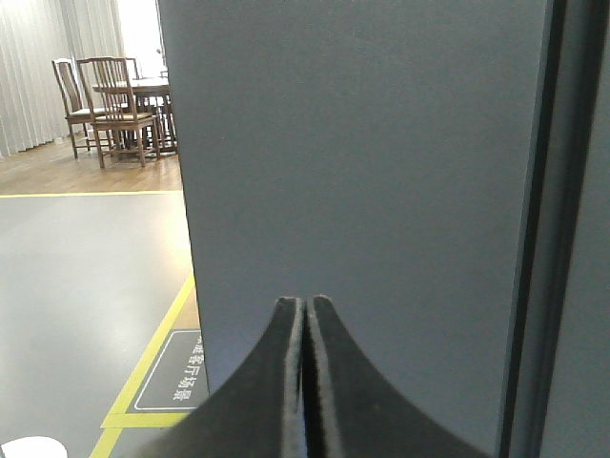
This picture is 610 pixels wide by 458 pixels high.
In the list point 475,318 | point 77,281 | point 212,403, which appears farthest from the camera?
point 77,281

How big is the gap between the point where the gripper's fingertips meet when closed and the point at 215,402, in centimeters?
5.0

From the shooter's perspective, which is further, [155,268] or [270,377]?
[155,268]

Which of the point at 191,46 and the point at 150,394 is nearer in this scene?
the point at 191,46

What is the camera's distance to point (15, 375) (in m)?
1.686

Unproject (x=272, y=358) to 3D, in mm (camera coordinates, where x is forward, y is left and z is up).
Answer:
(86, 6, -26)

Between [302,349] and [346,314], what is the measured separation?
49.2cm

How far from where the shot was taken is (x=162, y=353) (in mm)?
1741

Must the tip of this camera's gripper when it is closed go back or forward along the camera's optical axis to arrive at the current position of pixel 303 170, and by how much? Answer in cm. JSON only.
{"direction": "forward", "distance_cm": 39.9}

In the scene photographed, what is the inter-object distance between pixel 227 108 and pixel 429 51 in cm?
21.6

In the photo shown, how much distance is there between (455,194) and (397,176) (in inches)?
2.66

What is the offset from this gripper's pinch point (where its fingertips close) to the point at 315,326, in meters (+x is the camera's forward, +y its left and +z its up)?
(-0.022, -0.002, 0.006)

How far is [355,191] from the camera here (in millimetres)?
525

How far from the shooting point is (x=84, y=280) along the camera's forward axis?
7.768 ft

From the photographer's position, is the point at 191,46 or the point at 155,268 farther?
the point at 155,268

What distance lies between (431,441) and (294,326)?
41 millimetres

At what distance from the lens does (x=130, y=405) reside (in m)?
1.499

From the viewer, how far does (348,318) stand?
0.577 metres

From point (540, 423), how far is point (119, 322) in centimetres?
172.5

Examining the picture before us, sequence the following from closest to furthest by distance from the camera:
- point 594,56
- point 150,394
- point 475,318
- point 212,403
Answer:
1. point 212,403
2. point 594,56
3. point 475,318
4. point 150,394

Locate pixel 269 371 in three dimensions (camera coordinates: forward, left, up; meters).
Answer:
(0.081, 0.006, -0.027)

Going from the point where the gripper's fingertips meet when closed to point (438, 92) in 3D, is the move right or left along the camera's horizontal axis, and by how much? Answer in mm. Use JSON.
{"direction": "right", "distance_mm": 137}

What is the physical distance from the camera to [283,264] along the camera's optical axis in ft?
1.824

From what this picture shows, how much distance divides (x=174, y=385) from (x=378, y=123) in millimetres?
1364

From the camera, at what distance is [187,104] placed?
0.500m

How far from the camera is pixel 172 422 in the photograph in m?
1.414

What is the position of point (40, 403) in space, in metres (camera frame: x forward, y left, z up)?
(1.542, 0.866, -0.620)
